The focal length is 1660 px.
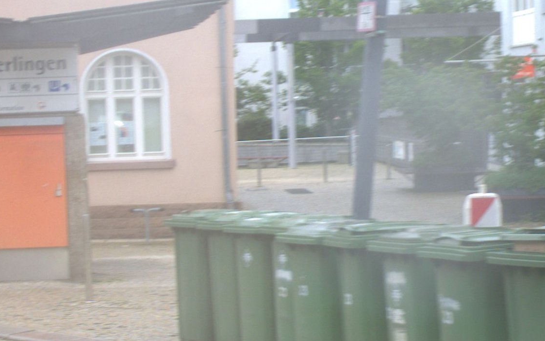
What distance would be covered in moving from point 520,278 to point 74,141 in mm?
12330

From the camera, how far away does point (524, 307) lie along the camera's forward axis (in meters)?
8.29

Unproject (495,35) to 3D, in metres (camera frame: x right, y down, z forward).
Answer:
(9.40, -5.63, 70.49)

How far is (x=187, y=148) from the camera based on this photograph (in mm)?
30307

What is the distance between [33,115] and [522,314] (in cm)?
1244

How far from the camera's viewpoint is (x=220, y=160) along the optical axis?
1194 inches

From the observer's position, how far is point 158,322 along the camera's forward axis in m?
15.8

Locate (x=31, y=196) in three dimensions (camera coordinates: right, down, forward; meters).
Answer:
(-2.90, 0.32, 19.93)

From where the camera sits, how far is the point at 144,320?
16.0 m

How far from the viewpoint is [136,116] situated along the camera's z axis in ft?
101

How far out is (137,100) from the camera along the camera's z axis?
30.4 metres

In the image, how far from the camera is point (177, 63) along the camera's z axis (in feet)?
99.0

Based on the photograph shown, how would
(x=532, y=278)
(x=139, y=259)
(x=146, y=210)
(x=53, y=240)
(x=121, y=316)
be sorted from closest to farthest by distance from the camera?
(x=532, y=278) < (x=121, y=316) < (x=53, y=240) < (x=139, y=259) < (x=146, y=210)

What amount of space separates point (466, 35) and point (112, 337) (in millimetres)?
57232

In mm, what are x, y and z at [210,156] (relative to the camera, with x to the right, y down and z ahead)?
(-1134, -249, 30341)

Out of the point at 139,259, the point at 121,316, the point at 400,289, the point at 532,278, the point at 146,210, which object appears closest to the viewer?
the point at 532,278

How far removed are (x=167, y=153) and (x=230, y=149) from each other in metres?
1.22

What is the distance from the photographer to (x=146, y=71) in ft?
100

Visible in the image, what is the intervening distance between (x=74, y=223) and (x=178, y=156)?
10.6 meters

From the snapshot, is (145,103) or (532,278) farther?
(145,103)

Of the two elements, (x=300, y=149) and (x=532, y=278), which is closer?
(x=532, y=278)

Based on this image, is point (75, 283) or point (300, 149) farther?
point (300, 149)

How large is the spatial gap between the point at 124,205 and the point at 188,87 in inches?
95.3
